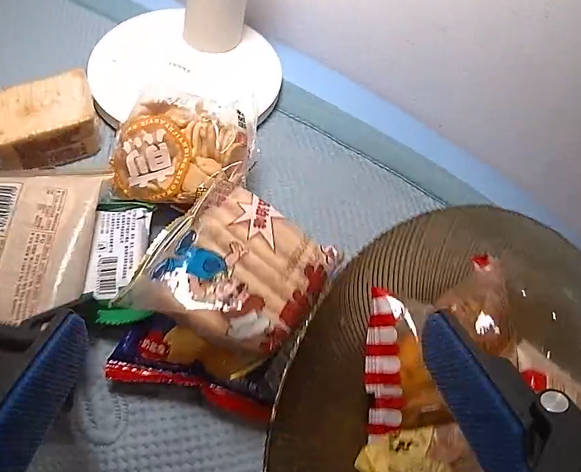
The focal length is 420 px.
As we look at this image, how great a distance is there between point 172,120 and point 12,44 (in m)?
0.221

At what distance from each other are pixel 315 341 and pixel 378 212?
13.7 centimetres

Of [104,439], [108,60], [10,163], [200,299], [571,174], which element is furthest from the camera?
[571,174]

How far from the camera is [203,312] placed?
0.538 ft

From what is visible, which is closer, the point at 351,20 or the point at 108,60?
the point at 108,60

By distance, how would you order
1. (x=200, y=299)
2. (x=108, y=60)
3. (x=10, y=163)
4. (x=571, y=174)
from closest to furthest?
1. (x=200, y=299)
2. (x=10, y=163)
3. (x=108, y=60)
4. (x=571, y=174)

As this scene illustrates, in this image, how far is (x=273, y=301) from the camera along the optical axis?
0.174m

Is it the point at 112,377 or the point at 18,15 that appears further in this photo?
the point at 18,15

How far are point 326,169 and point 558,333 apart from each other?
20.7 cm

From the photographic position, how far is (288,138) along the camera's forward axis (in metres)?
0.310

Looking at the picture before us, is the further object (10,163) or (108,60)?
(108,60)

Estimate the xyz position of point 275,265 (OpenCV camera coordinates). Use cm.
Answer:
(-0.7, 1.3, 18.4)

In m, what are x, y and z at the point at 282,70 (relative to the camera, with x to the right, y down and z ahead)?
(-0.006, -0.146, 0.351)

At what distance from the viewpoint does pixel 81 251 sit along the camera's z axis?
0.671 ft

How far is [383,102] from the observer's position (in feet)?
1.207

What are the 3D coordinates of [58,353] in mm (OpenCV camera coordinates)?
(-57, 31, 90)

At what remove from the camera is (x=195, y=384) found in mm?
195

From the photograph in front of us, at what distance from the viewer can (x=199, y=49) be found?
12.27 inches

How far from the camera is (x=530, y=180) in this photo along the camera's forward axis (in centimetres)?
34.8

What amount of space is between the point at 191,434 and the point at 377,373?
0.102 metres

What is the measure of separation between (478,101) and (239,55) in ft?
0.682

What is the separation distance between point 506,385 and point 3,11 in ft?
1.575

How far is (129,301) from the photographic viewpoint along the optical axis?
171 mm
